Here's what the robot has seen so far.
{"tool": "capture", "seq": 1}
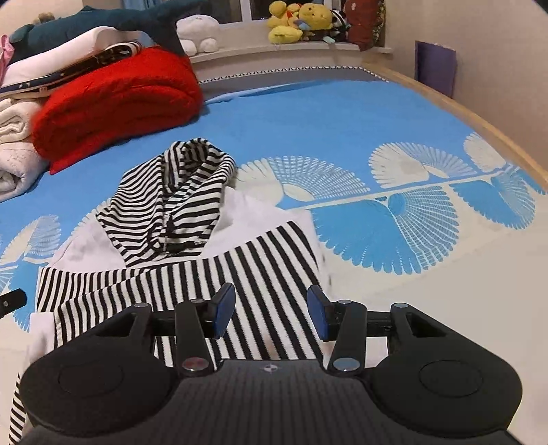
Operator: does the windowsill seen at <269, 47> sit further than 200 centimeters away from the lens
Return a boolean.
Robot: False
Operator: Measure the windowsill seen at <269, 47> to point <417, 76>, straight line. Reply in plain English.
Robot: Close to 73.5 centimeters.
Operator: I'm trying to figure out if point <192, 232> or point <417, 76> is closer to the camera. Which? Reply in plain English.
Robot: The nearer one is point <192, 232>.
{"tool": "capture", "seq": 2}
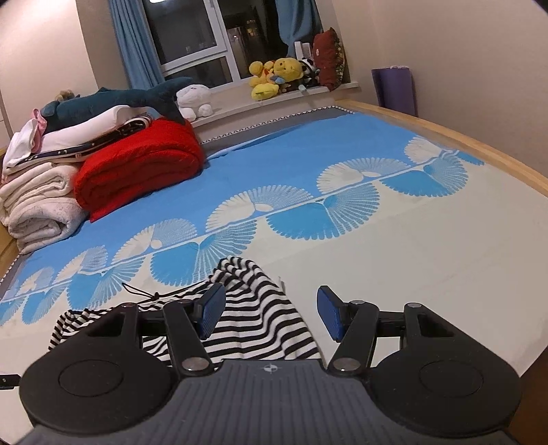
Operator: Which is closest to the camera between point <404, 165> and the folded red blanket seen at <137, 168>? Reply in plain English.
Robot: The nearer one is point <404, 165>.
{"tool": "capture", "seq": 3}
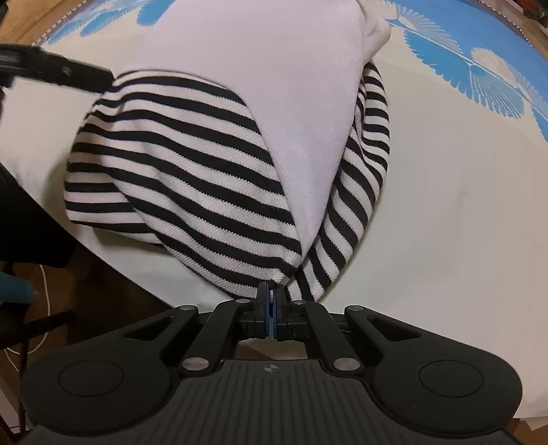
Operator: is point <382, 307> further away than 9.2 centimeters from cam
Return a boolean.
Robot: True
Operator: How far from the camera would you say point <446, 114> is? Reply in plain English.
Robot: Close to 25.2 centimeters.
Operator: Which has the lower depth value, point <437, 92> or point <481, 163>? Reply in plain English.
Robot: The nearer one is point <481, 163>.
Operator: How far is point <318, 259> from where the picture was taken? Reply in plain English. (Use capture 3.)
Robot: 18.4 centimeters from the camera.
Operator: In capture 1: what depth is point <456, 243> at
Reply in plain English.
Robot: It's 32.3 centimeters away.
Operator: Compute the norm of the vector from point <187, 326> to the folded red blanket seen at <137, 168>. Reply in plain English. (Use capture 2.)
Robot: I get 100.3 centimeters.
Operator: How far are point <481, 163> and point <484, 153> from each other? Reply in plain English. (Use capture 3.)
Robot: I'd say 2.2 centimeters.
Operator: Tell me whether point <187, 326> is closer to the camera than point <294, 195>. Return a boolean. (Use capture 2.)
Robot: True
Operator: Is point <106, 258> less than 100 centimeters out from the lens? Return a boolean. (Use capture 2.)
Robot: True
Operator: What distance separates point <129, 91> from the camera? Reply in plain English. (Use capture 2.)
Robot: The depth is 93.3 centimeters.
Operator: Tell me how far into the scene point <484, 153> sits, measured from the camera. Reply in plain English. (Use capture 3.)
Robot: 23.3 centimeters.
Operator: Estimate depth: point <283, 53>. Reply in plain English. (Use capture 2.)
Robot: Looks like 182.8 centimeters.
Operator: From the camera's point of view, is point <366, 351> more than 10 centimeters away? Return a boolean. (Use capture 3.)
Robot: False
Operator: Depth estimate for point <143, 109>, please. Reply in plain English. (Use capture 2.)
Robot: Point <143, 109> sits about 101.7 centimeters away.
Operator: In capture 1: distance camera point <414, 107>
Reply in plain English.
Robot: Roughly 68.3 centimeters from the viewpoint.
